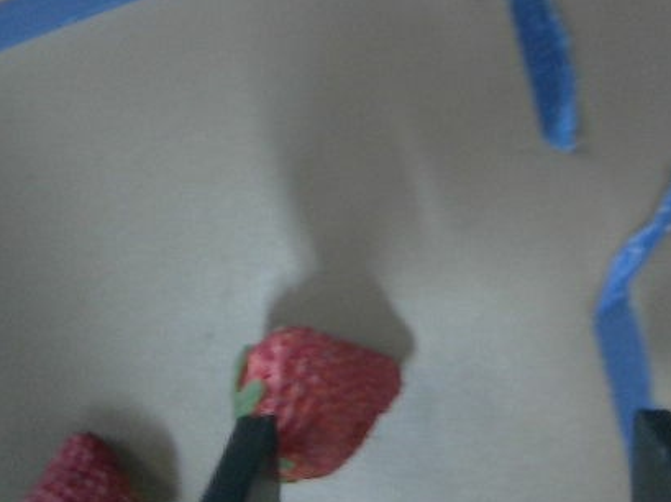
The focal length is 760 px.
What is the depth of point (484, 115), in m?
0.17
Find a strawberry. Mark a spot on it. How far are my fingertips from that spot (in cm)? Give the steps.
Where the fingertips would meet: pixel (452, 445), depth ≈ 16.0 cm
Strawberry: pixel (324, 386), depth ≈ 15.5 cm
Ahead = object depth − fingertip depth = 15.5 − 16.0 = -0.5 cm
Right of the fingertips ≈ -2.7 cm
Down from the fingertips ≈ -1.4 cm
Distance = √(ahead² + right² + down²) = √((-0.5)² + (-2.7)² + (-1.4)²) = 3.1 cm
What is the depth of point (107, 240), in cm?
18.0
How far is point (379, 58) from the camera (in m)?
0.17
